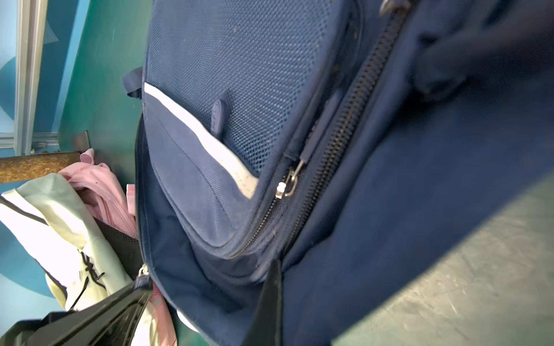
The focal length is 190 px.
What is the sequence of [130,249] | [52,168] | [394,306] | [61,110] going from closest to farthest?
[394,306]
[130,249]
[52,168]
[61,110]

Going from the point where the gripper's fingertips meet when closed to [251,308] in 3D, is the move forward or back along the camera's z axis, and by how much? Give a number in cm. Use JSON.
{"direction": "forward", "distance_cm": 4.7}

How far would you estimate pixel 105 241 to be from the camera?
0.342 meters

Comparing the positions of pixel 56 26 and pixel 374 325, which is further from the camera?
pixel 56 26

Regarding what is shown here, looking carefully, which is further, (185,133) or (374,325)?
(374,325)

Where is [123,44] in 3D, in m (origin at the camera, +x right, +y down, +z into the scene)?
(-0.288, -0.215, 0.364)

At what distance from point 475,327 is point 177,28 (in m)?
0.313

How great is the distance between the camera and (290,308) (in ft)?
0.226

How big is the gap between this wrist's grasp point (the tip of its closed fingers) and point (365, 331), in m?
0.146

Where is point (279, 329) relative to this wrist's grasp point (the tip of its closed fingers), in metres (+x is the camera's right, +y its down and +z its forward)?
(0.001, -0.003, -0.034)

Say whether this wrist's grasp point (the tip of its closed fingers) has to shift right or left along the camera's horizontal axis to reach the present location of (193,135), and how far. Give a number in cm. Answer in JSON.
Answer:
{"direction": "left", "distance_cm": 5.6}

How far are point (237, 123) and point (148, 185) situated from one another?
18.0 cm

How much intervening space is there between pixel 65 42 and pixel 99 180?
36.3 cm

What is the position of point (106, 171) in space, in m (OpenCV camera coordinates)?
(-0.372, 0.009, 0.425)

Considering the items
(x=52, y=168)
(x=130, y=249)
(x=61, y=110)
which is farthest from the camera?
(x=61, y=110)

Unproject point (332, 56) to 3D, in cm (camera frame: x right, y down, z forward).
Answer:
(2.0, -3.6, 6.7)

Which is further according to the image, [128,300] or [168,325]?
[168,325]

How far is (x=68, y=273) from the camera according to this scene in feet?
1.293

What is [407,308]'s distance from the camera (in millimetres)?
158

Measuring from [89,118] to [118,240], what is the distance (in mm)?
367

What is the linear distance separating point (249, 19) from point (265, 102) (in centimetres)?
4.3

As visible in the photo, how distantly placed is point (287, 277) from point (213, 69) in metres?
0.121

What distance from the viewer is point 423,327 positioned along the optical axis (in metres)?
0.154

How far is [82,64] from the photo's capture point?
0.501m

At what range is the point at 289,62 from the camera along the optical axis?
0.262 feet

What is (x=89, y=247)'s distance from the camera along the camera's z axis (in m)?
0.319

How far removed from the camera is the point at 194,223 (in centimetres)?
14.0
